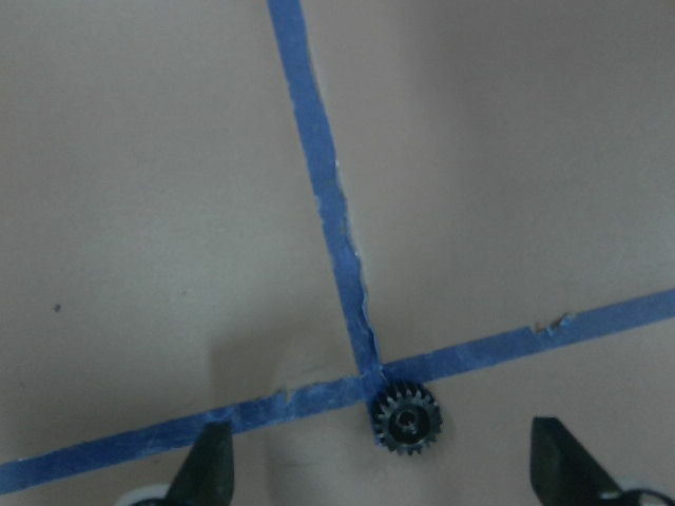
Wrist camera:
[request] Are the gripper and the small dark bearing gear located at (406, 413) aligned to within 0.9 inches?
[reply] Yes.
